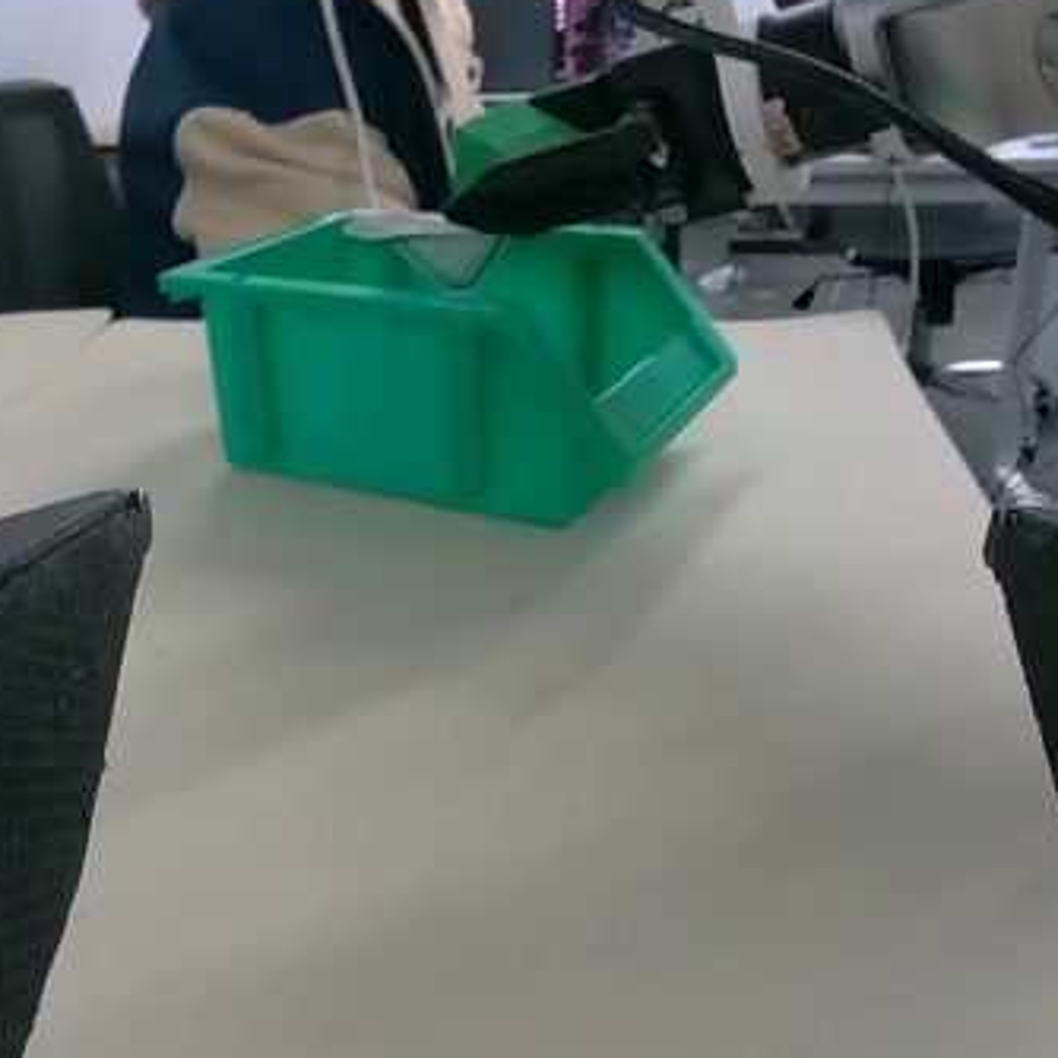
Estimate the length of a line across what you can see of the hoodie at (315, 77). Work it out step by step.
Physical size ≈ 26.7 cm
Endpoints: (135, 74), (474, 81)
Size in the image = sqrt((474 - 135)^2 + (81 - 74)^2) = 339 px
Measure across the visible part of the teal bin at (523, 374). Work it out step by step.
Physical size ≈ 19.3 cm
Endpoints: (213, 360), (722, 383)
Size in the image = sqrt((722 - 213)^2 + (383 - 360)^2) = 510 px
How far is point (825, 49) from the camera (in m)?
0.38
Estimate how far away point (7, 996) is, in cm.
7.2
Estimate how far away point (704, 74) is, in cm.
39.4
